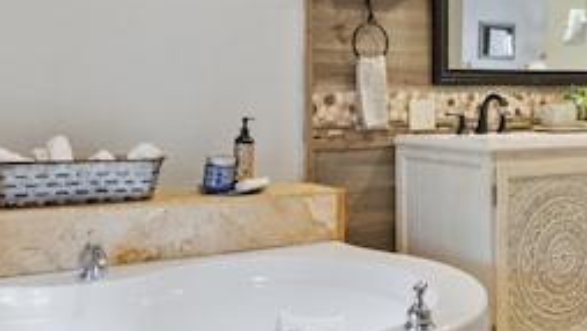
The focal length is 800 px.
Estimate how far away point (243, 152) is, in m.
2.51
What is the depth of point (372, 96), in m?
2.81
